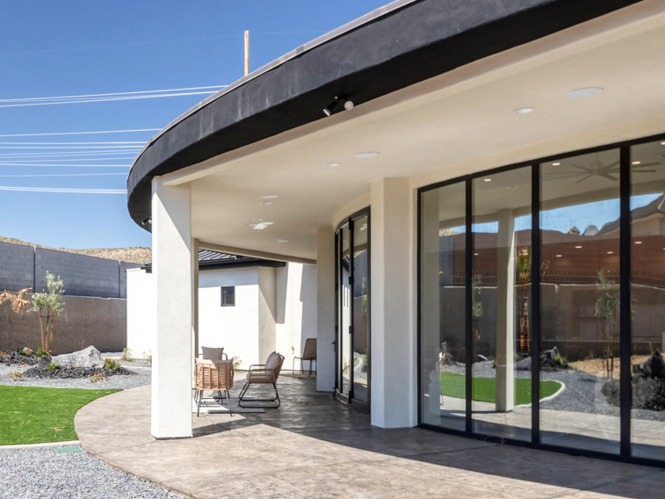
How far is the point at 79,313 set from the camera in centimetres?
2229

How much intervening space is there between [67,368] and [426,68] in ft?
47.6

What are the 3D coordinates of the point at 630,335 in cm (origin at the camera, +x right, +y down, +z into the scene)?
(272, 90, 711)

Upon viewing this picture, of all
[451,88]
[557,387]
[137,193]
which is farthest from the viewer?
[137,193]

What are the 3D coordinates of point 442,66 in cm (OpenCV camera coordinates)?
(64, -117, 491)

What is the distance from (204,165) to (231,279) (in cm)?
1288

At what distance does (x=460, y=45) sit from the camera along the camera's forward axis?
14.8 ft

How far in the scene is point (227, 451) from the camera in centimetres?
697

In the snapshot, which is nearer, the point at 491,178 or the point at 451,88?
the point at 451,88

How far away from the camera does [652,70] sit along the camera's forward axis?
5.43 metres

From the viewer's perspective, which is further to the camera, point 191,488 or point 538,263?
point 538,263

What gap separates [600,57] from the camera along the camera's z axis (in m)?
4.99

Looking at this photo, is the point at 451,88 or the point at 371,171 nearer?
the point at 451,88

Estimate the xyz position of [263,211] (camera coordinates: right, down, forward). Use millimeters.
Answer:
(-1215, -562, 10790)

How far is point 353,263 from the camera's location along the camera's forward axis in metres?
11.3

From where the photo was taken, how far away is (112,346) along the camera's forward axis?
24107mm

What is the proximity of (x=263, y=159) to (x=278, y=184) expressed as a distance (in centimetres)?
155

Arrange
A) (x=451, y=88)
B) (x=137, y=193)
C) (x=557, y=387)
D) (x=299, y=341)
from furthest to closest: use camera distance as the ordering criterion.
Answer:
(x=299, y=341) > (x=137, y=193) > (x=557, y=387) > (x=451, y=88)

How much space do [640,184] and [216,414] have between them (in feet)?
20.5

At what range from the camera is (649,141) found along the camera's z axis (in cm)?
732

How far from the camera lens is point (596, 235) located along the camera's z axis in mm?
7453

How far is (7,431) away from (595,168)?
7476mm

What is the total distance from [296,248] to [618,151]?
8729mm
